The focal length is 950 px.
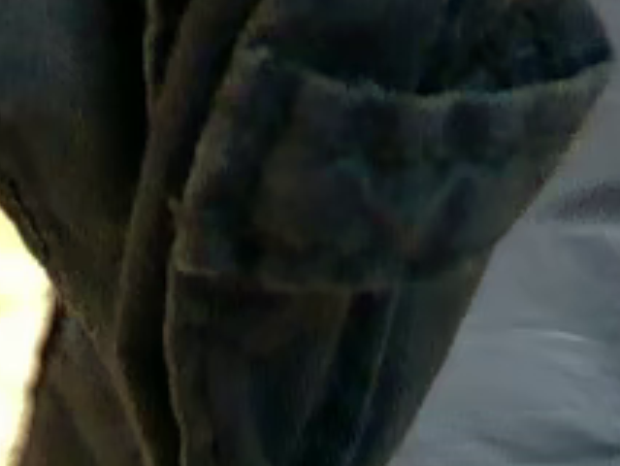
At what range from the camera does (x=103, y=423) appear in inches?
14.60

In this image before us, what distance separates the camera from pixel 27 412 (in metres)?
0.367

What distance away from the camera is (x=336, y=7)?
0.088 m

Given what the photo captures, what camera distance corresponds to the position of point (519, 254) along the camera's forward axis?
0.379 metres

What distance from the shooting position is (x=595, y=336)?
0.394 metres

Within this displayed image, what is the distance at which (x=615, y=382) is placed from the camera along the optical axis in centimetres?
39.8

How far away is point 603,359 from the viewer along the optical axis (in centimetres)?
39.6
